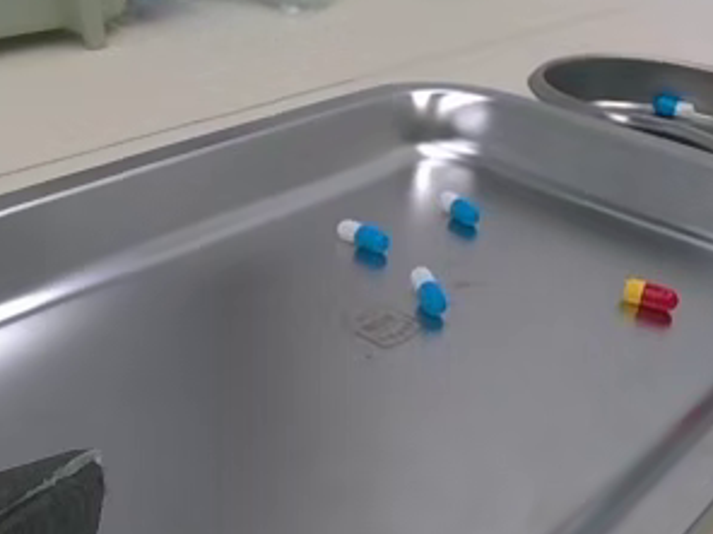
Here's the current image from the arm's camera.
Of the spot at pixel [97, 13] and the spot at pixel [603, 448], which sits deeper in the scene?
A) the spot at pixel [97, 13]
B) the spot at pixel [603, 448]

A

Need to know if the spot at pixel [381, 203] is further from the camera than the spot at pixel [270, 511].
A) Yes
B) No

A

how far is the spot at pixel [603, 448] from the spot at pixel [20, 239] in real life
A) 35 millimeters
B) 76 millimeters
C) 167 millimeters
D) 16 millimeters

C

